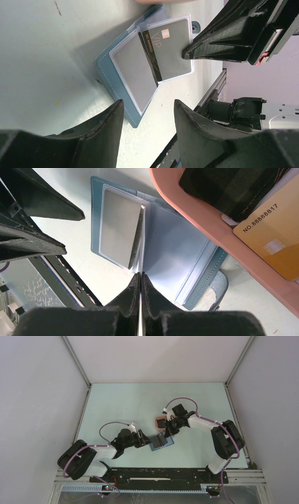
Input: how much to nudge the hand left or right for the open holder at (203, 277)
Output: It's 6.4 cm to the right.
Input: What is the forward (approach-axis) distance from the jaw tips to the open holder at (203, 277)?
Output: 0.8 cm ahead.
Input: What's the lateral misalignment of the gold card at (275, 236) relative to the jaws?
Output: Maybe 9.4 cm to the right.
